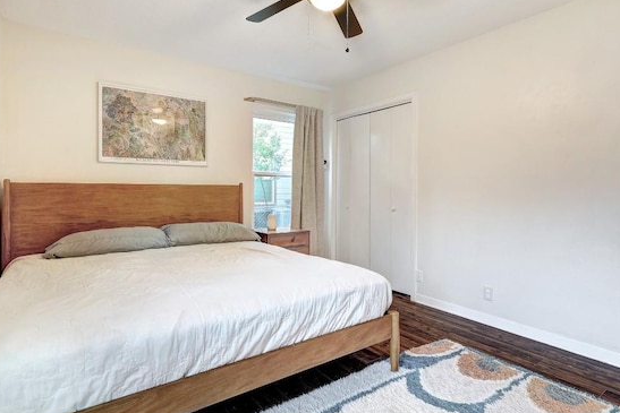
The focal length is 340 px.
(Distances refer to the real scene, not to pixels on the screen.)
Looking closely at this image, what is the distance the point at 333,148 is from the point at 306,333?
10.1 feet

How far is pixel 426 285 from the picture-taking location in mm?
3474

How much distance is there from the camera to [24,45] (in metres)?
2.64

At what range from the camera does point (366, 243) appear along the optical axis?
4.14m

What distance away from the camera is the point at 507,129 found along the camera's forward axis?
9.26ft

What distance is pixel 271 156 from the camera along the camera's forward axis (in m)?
4.20

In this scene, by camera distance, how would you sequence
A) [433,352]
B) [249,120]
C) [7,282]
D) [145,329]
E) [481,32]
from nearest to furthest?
[145,329] → [7,282] → [433,352] → [481,32] → [249,120]

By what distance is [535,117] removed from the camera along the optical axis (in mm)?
2650

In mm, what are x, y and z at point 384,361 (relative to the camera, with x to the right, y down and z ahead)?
(477, 992, 2249)

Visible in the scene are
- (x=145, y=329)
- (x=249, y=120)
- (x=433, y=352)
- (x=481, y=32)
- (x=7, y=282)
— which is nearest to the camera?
(x=145, y=329)

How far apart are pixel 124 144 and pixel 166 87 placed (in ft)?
2.31

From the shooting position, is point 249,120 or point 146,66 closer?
point 146,66

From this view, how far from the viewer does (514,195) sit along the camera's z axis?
2.80m

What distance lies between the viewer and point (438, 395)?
6.18 feet

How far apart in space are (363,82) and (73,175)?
3.19m

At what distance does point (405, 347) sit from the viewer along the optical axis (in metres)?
2.48

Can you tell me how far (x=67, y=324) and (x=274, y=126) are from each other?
333 centimetres

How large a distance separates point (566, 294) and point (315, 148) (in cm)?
288

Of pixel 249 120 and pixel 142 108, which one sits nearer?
pixel 142 108

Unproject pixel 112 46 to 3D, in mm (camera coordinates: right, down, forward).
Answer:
(-1805, -1464, 3009)

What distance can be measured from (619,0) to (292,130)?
10.1 feet

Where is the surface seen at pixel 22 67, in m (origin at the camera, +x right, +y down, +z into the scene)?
(-2.33, -1.13, 2.64)

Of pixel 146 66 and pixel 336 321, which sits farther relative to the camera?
pixel 146 66
